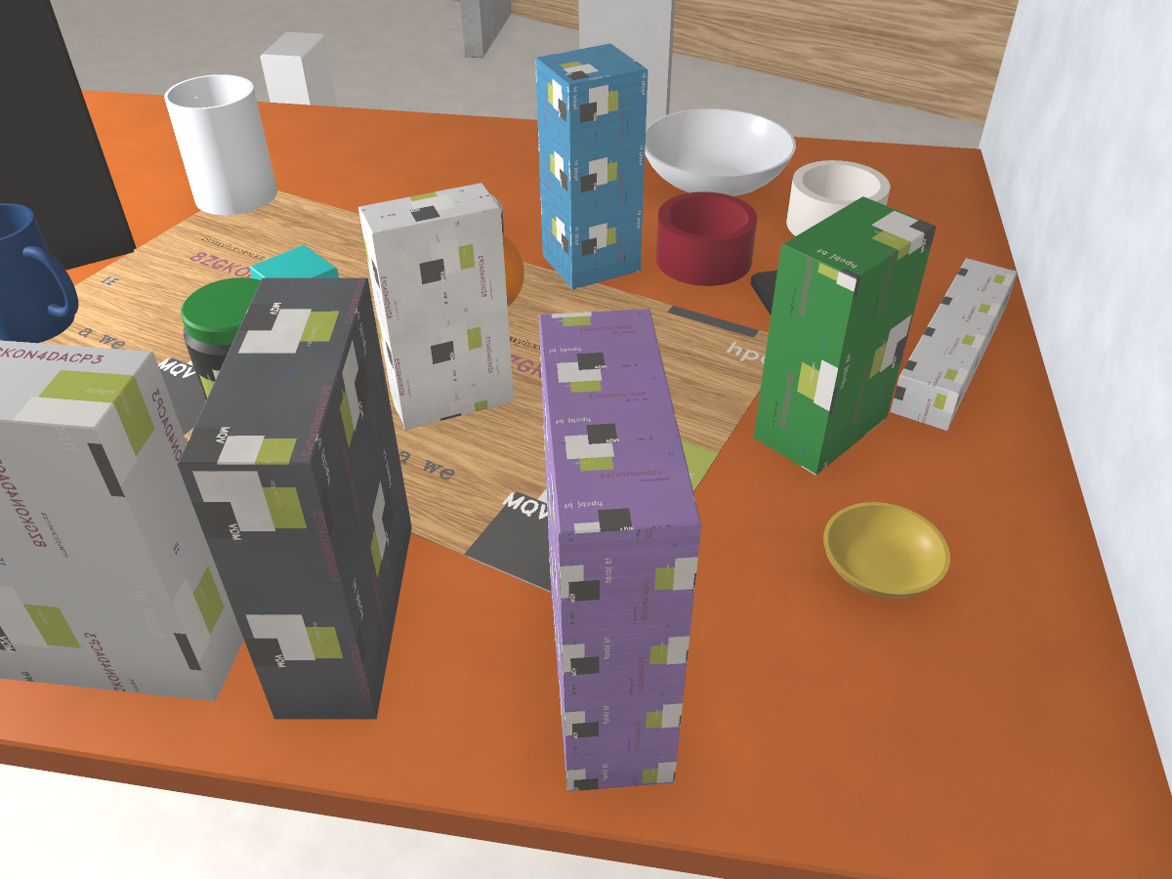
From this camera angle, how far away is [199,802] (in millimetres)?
1392

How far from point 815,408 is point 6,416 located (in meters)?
0.496

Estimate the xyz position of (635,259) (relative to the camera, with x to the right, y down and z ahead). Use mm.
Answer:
(47, -170, 936)

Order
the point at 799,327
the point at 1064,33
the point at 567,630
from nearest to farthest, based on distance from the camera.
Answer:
1. the point at 567,630
2. the point at 799,327
3. the point at 1064,33

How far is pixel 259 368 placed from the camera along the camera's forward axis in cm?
49.8

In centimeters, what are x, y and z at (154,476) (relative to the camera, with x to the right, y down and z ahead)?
(-22.0, 1.9, 50.5)

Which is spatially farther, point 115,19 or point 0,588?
point 115,19

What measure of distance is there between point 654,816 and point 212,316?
45.4cm

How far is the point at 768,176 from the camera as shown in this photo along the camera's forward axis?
1.013 m

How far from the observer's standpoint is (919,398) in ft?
2.528

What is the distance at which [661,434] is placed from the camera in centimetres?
45.6

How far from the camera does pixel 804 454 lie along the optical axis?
0.736 metres

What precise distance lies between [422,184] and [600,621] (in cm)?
75.3

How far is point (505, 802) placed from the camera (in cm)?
54.6

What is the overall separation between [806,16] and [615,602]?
3127 mm

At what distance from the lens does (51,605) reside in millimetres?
548

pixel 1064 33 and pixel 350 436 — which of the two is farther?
pixel 1064 33

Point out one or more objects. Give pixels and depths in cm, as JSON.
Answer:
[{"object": "mug", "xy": [31, 281], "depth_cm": 83.6}]
